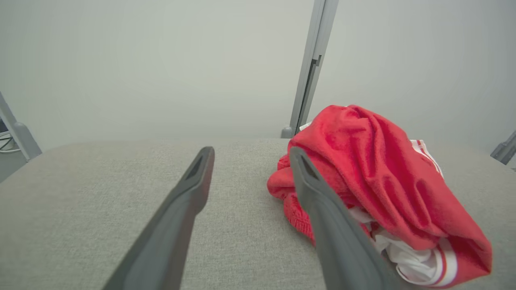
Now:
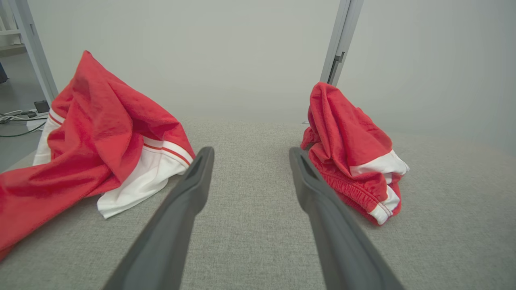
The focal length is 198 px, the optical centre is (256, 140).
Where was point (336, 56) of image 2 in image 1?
[313, 60]
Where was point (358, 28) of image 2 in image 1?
[334, 30]
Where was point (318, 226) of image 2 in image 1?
on the gripper
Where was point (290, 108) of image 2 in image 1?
[269, 116]
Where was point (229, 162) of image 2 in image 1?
hidden
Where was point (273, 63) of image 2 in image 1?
[247, 69]
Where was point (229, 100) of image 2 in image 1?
[203, 110]
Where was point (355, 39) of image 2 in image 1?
[332, 41]
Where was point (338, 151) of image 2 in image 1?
hidden
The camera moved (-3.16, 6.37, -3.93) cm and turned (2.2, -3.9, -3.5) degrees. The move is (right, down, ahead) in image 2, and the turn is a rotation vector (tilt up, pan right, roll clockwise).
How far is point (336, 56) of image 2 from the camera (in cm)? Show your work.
Same point in image 1: (313, 60)
Lens distortion: small
Corrected for the turn = (313, 60) rotated by (-2.2, 3.9, 3.5) degrees = (332, 71)
Shift in y = 71 - 56 = 15 px
Pixels from centre = 71 - 140 = -69 px
Depth = (focal length * move down - pixels from centre * move ahead) / shift = (198 * 6.37 - (-69) * (-3.93)) / 15 = (1261.26 - 271.17) / 15 = 990.09 / 15 = 66.0 cm
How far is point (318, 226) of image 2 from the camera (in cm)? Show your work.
Same point in image 1: it moves with the camera, so can't triangulate
Depth ≈ 7.1 cm
